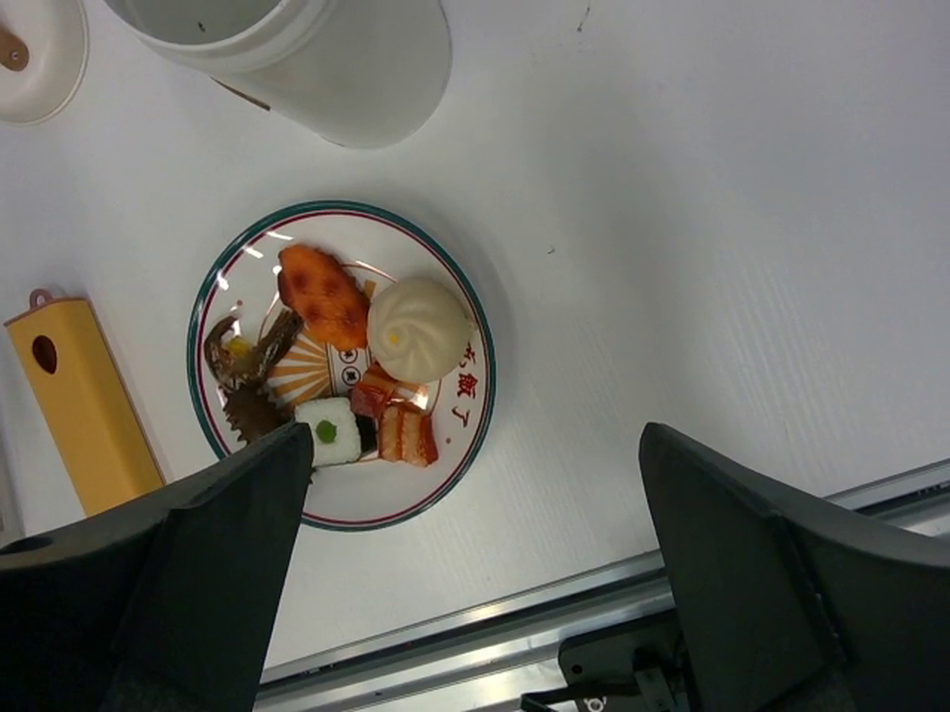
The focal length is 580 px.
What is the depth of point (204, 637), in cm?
9.2
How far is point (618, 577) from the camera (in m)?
0.35
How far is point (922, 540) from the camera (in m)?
0.07
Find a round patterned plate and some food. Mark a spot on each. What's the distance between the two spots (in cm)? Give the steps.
Round patterned plate: at (374, 493), depth ≈ 36.1 cm
Food: at (420, 330), depth ≈ 31.2 cm
Gap across the image ≈ 10.4 cm
Depth gap = 36.1 − 31.2 = 4.9 cm
Distance = √(gap across the image² + depth gap²) = √(10.4² + 4.9²) = 11.5 cm
